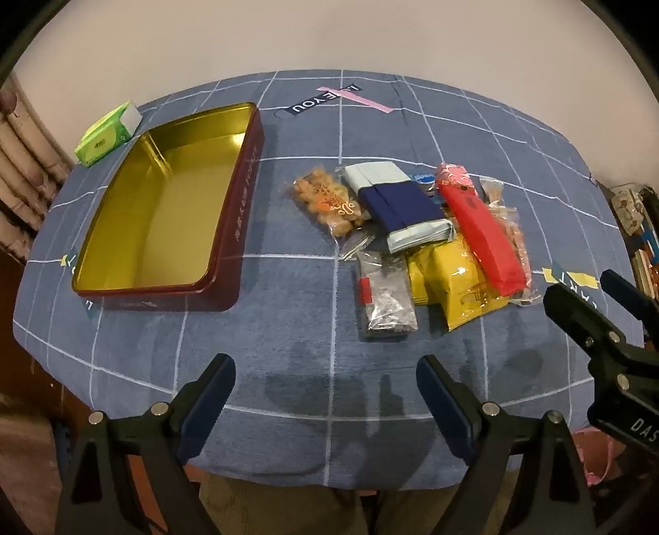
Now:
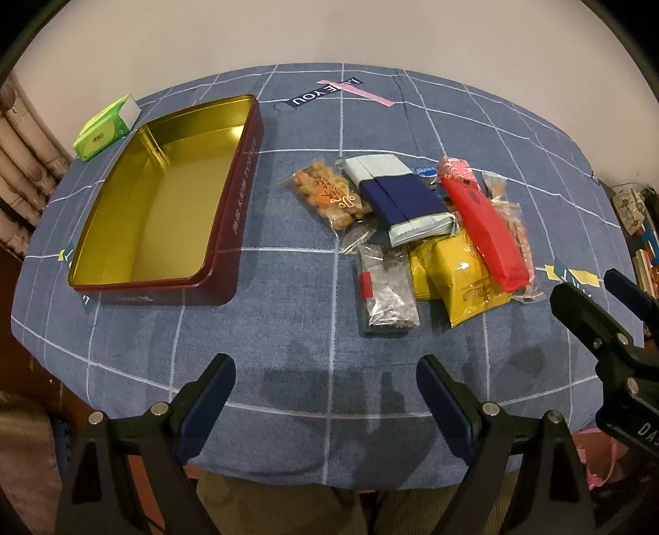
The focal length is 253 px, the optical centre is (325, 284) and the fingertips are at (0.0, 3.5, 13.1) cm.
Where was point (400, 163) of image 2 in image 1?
[398, 170]
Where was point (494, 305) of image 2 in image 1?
[491, 309]
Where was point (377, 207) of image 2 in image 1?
[376, 214]
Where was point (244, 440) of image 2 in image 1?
[245, 441]
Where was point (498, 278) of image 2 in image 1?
[495, 282]
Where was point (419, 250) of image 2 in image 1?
[417, 256]
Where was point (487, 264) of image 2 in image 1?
[484, 268]
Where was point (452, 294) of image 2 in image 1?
[450, 299]
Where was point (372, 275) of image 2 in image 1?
[371, 281]
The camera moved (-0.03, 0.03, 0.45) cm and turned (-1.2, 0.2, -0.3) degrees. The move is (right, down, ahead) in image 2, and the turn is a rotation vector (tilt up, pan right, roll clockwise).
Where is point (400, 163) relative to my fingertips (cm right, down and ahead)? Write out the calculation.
In image 1: (398, 170)
Lens distortion: too large to triangulate
Estimated depth ≈ 21.1 cm
Right of the camera ≈ 7.1 cm
Down from the camera ≈ -11.4 cm
Offset = (right, down, depth) - fingertips = (7.1, -11.4, 21.1) - (0.0, 3.5, 13.1) = (7.1, -14.9, 8.0) cm
Between the fingers? no
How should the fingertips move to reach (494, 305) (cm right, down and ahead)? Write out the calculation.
In image 1: (491, 309)
Lens distortion: too large to triangulate
Estimated depth ≈ 16.7 cm
Right of the camera ≈ 13.3 cm
Down from the camera ≈ 1.7 cm
Offset = (right, down, depth) - fingertips = (13.3, 1.7, 16.7) - (0.0, 3.5, 13.1) = (13.3, -1.8, 3.6) cm
Between the fingers? no
